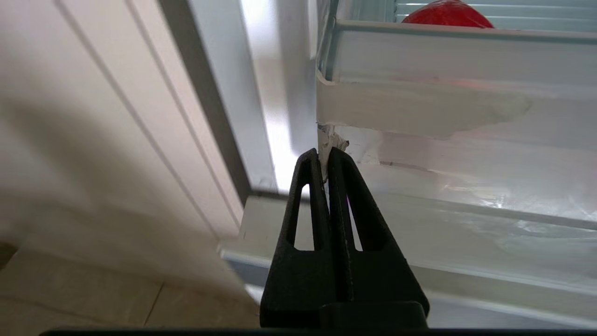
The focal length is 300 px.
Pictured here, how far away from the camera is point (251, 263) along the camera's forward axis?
0.867 ft

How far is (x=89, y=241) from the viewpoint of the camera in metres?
0.61

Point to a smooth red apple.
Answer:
(447,14)

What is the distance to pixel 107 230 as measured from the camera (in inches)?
21.03
